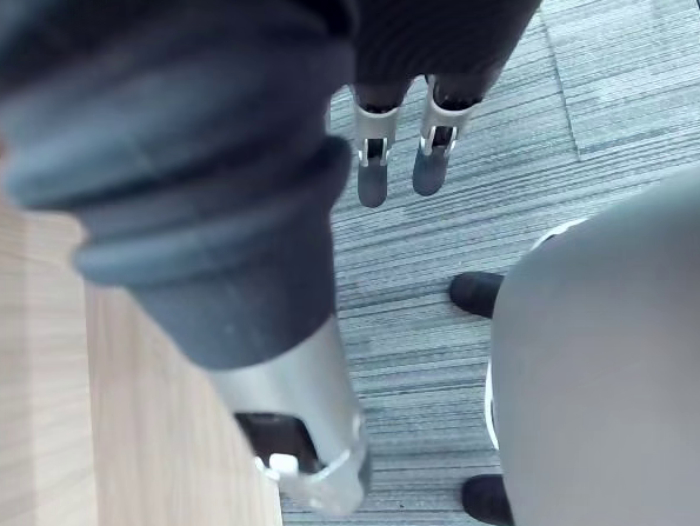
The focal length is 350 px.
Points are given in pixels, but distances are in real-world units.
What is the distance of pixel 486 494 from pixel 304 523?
0.311 m

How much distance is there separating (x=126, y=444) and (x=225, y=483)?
0.705 feet

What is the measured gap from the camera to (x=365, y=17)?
0.211 feet

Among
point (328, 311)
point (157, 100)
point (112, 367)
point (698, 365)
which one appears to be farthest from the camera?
point (112, 367)

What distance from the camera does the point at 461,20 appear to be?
0.233 feet

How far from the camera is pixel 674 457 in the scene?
0.408 ft

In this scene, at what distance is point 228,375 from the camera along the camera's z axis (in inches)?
2.39

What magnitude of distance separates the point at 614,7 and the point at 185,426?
961 millimetres

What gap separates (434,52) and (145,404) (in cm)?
73.9

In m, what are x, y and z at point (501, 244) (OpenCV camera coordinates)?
(0.235, -0.029, 0.571)

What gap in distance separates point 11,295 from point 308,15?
30.67 inches

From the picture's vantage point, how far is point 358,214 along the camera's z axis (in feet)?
2.105

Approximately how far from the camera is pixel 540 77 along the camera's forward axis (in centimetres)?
58.5

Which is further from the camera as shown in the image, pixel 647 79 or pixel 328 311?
pixel 647 79

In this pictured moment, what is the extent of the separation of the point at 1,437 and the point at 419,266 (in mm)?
710

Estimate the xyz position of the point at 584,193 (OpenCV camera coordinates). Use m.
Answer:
(0.343, -0.102, 0.550)

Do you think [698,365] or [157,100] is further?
[698,365]

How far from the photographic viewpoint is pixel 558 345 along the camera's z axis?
0.170m

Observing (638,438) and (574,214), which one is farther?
(574,214)

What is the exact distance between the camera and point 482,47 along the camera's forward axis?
0.083 metres

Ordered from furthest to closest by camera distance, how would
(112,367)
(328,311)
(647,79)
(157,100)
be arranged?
(112,367) > (647,79) > (328,311) > (157,100)

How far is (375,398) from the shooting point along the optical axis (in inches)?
23.39

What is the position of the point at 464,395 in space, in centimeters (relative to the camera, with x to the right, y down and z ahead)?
(17.6, 20.7, 55.9)
